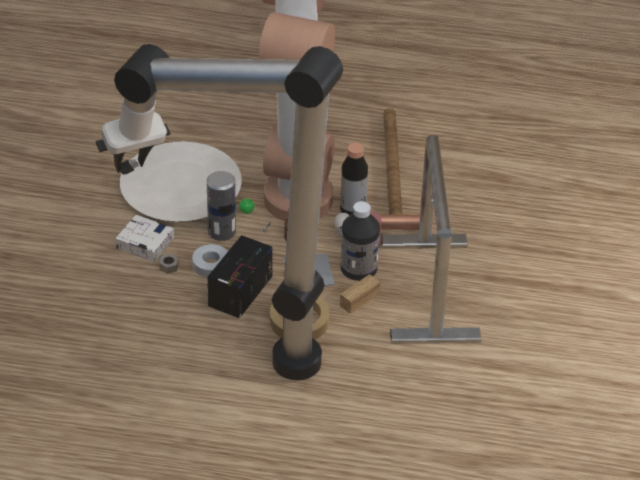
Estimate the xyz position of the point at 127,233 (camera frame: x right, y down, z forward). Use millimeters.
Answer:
(-356, -12, 3396)

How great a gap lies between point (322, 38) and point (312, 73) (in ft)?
1.555

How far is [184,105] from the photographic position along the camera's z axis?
12.203 feet

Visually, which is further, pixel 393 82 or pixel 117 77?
pixel 393 82

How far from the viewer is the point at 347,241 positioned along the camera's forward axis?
10.831 ft

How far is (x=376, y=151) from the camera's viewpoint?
3.625m

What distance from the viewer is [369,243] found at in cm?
329.6

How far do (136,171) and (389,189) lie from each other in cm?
49.1

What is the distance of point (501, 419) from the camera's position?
3.113 metres

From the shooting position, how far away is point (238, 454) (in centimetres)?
304.4

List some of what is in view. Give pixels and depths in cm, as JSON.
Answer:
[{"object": "block", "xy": [359, 294], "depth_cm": 328.4}]

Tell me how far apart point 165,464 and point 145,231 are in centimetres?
54.3

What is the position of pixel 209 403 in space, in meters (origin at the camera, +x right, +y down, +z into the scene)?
(-0.188, 0.278, 3.126)

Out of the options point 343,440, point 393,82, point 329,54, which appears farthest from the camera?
point 393,82

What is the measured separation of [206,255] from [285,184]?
0.675 ft

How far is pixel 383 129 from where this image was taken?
12.061ft

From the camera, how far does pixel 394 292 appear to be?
333.4 centimetres

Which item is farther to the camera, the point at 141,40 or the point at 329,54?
the point at 141,40
